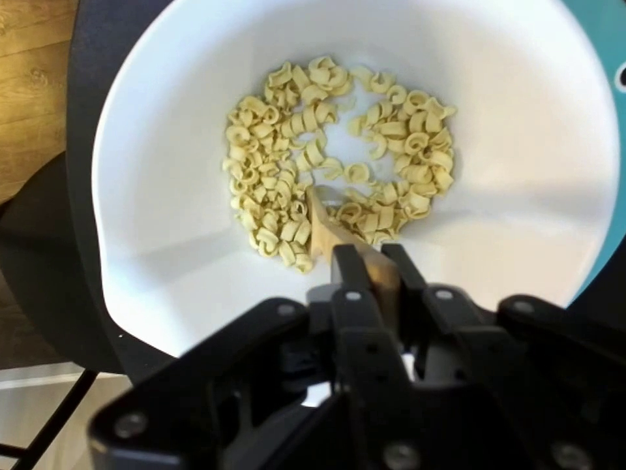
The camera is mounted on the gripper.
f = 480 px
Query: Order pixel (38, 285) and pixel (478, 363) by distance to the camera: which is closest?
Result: Pixel (478, 363).
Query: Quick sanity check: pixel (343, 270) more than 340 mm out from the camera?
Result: No.
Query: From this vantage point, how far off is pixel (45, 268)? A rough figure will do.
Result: 813 mm.
